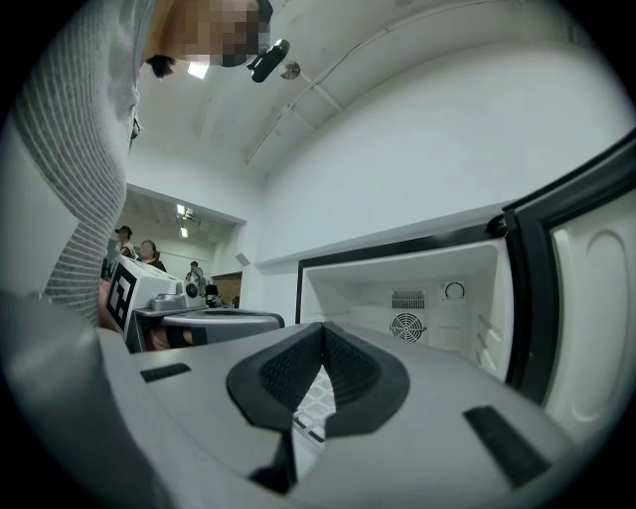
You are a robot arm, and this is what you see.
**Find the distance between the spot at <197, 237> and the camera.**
3.97m.

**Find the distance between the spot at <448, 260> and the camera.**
0.18m.

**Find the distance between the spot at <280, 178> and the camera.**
2.09m.

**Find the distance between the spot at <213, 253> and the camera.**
4.27m.

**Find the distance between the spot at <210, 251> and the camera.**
4.21m.

